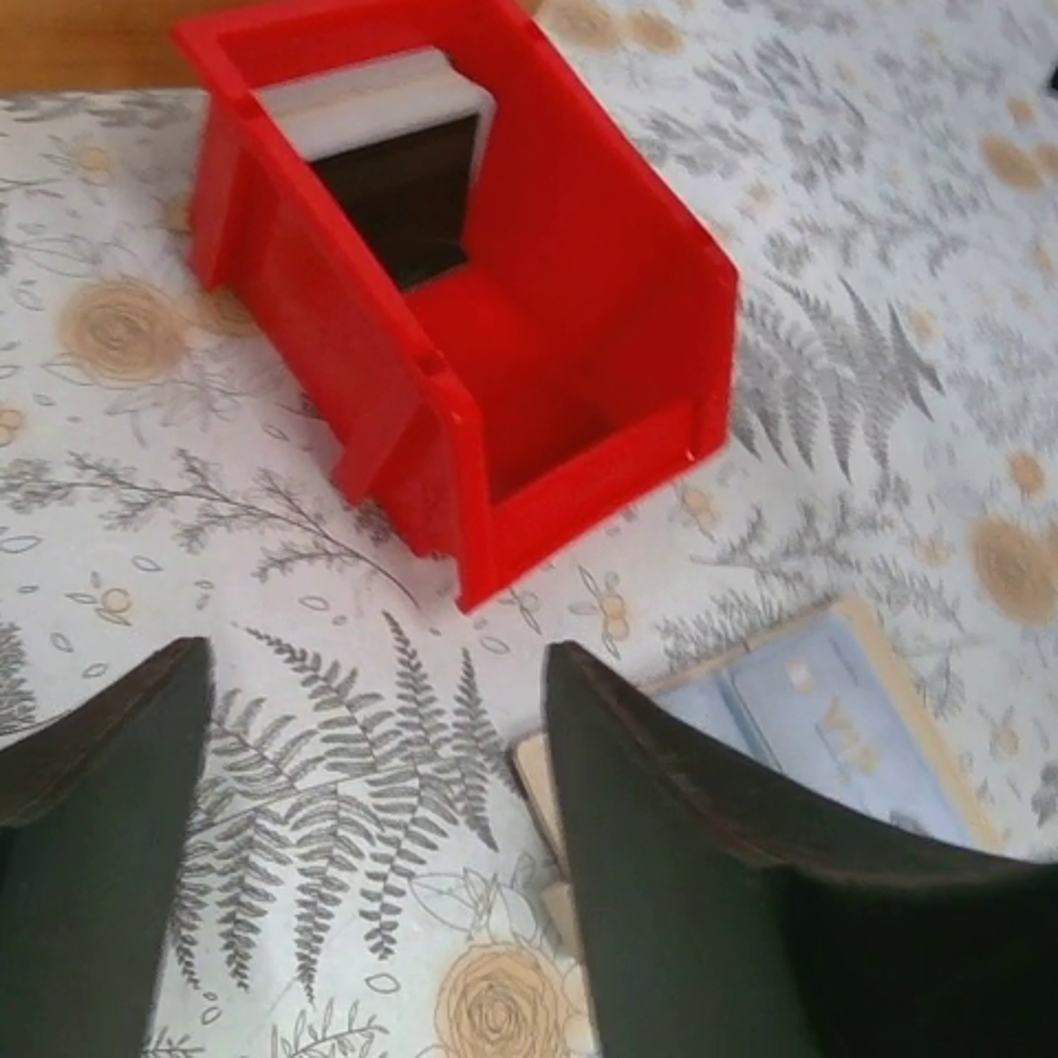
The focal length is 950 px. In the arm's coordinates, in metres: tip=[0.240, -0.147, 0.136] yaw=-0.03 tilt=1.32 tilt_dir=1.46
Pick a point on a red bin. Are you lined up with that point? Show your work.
Red bin: at (514, 380)
Where the gripper would land if it went straight down: (247, 799)
Error right in the image ≈ 0.087 m
Error up in the image ≈ 0.154 m
Image right, in the arm's axes = (cos(yaw), sin(yaw)) = (cos(-0.03), sin(-0.03)) = (1.000, -0.030)
Image up, in the arm's axes = (-sin(yaw), cos(yaw)) = (0.030, 1.000)
Move = error right × image right + error up × image up = 0.087 × (1.000, -0.030) + 0.154 × (0.030, 1.000) = (0.092, 0.151) m
New position = tip + move = (0.240, -0.147) + (0.092, 0.151) = (0.332, 0.004) m
Distance to move = √(0.092² + 0.151²) = 0.177 m
Lined up (within 0.02 m)? 0.177 ≥ 0.02, so no
